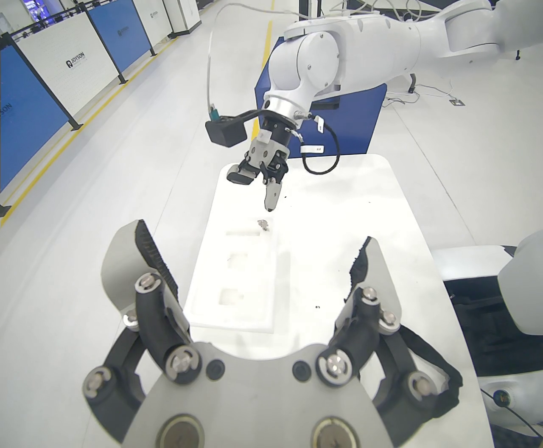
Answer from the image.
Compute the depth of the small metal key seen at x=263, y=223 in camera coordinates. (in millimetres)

Roughly 559 millimetres

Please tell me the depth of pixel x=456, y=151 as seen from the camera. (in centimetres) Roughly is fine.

Roughly 152 centimetres

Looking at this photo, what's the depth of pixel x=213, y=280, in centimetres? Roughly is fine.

Roughly 49 centimetres

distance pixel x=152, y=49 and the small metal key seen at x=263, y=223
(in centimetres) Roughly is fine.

Roughly 566 centimetres

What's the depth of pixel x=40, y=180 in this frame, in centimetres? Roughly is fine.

Roughly 203 centimetres

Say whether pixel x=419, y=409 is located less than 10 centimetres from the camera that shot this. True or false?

True

